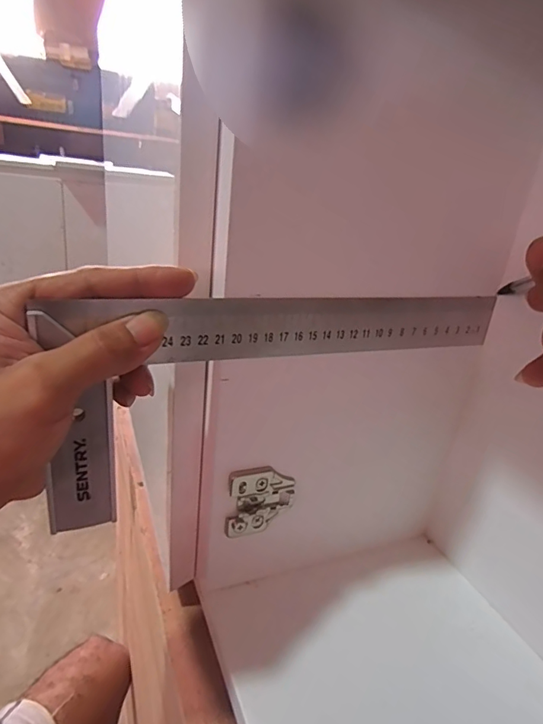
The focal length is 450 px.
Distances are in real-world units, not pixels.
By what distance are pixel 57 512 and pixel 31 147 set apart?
271.6cm

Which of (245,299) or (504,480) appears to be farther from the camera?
(504,480)

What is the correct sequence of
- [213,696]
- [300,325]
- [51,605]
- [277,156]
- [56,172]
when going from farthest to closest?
[56,172] → [51,605] → [213,696] → [300,325] → [277,156]

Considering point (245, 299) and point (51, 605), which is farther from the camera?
point (51, 605)

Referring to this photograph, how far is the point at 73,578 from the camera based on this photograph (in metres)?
1.134

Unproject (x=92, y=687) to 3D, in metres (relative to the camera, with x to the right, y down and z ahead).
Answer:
(-0.238, 0.434, 0.602)

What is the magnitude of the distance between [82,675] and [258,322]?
24.31 inches

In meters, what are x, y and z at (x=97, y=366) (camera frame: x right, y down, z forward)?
(-0.080, 0.002, 0.207)

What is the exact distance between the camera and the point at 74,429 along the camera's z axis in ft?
0.765

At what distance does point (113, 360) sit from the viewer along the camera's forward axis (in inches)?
8.36

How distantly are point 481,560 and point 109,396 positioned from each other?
304mm

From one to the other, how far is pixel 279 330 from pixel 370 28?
167 mm

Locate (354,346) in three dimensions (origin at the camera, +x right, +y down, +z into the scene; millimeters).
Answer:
(54, -10, 298)

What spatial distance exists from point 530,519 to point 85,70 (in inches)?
106.26

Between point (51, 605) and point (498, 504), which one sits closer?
point (498, 504)

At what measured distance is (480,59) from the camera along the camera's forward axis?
10.32 inches

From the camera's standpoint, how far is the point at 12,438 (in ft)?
0.615

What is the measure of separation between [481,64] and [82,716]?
79.1 cm

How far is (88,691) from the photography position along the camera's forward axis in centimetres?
59.5

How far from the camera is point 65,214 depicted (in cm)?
194.0

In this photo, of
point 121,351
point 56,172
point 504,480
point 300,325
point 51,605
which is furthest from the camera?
point 56,172

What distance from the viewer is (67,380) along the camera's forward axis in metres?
0.196

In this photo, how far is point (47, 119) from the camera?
87.21 inches
